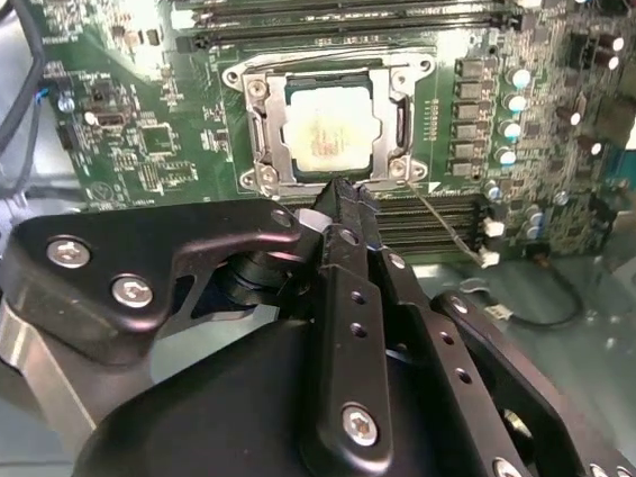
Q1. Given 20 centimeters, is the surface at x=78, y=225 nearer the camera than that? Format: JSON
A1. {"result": true}

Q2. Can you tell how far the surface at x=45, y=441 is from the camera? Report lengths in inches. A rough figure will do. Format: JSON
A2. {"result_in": 7}

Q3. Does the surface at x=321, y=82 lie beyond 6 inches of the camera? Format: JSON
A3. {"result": true}

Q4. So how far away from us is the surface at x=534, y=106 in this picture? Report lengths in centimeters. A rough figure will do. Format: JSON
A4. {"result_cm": 22}

